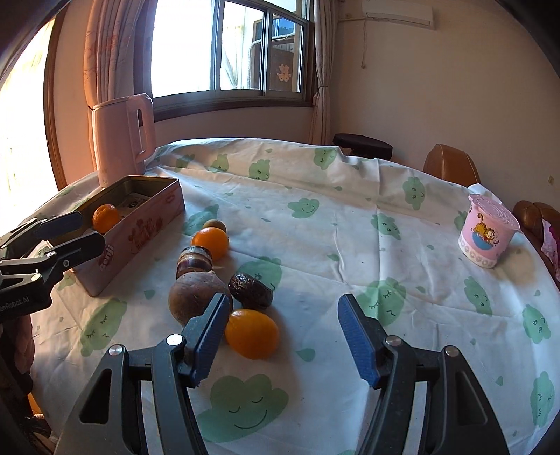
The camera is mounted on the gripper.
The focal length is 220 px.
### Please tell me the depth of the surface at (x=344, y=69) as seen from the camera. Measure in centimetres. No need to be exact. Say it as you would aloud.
One hundred eighty centimetres.

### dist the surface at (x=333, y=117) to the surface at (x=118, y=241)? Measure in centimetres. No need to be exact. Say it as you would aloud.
Two hundred fifty-seven centimetres.

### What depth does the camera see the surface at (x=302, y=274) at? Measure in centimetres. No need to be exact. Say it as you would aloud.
Twenty-one centimetres.

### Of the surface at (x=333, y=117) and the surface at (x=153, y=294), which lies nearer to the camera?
The surface at (x=153, y=294).

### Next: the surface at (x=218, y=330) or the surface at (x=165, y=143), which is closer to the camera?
The surface at (x=218, y=330).

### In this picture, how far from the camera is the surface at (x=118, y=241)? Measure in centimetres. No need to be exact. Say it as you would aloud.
Nineteen centimetres.

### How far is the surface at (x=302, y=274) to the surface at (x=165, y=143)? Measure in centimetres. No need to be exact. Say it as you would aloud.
One hundred twenty-nine centimetres.

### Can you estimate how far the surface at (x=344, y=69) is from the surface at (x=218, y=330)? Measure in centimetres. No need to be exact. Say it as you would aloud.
Two hundred seventy-three centimetres.

